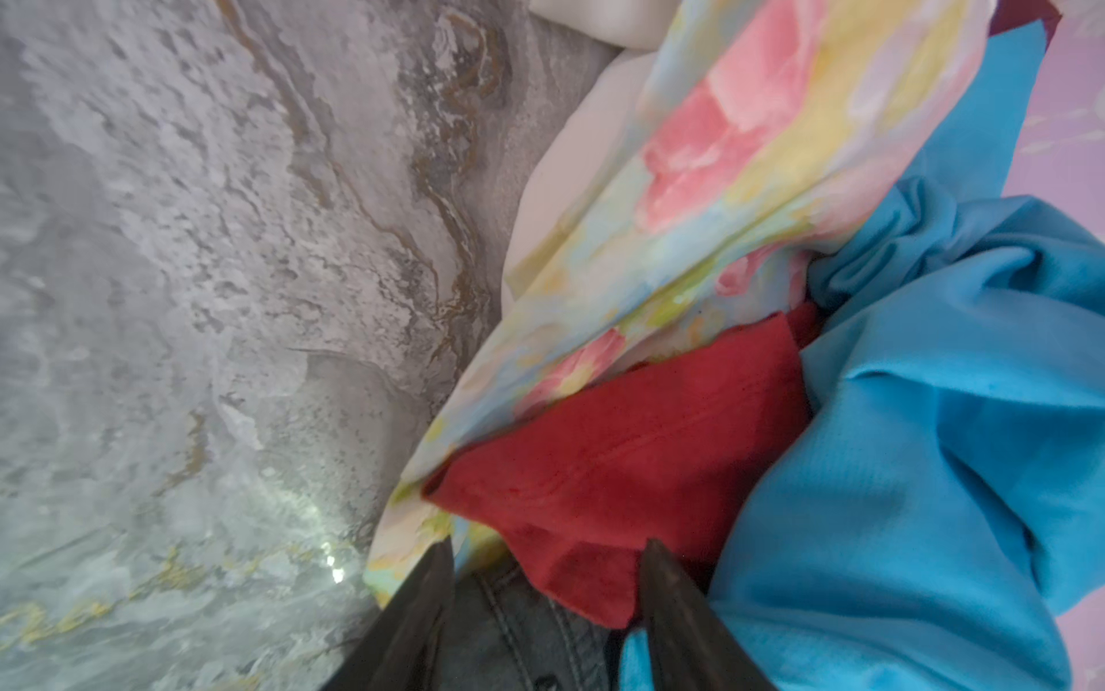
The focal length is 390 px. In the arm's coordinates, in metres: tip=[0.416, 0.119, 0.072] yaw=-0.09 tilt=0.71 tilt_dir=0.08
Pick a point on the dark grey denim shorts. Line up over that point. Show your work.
Dark grey denim shorts: pixel (515, 644)
Spot straight below the gripper: (494, 509)
Gap right in the image ≈ 0.004 m
Gap up in the image ≈ -0.055 m
Image right, in the arm's axes = (cos(yaw), sin(yaw)) = (cos(-0.09), sin(-0.09)) = (0.996, -0.090)
Image up, in the arm's axes = (-sin(yaw), cos(yaw)) = (0.090, 0.996)
Move = gap right × image right + gap up × image up = 0.004 × (0.996, -0.090) + (-0.055) × (0.090, 0.996) = (-0.001, -0.055) m
Target = tip + move = (0.416, 0.119) + (-0.001, -0.055) = (0.415, 0.064) m
Distance to move = √((-0.001)² + (-0.055)²) = 0.055 m
Lined up before the move (within 0.02 m)? 0.055 ≥ 0.02, so no
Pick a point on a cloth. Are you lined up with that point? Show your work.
Cloth: pixel (685, 428)
Spot straight below the gripper: (494, 509)
Gap right in the image ≈ 0.062 m
Gap up in the image ≈ 0.009 m
Image right, in the arm's axes = (cos(yaw), sin(yaw)) = (cos(-0.09), sin(-0.09)) = (0.996, -0.090)
Image up, in the arm's axes = (-sin(yaw), cos(yaw)) = (0.090, 0.996)
Move = gap right × image right + gap up × image up = 0.062 × (0.996, -0.090) + 0.009 × (0.090, 0.996) = (0.063, 0.003) m
Target = tip + move = (0.416, 0.119) + (0.063, 0.003) = (0.479, 0.122) m
Distance to move = √(0.063² + 0.003²) = 0.063 m
Lined up (within 0.02 m)? 0.063 ≥ 0.02, so no
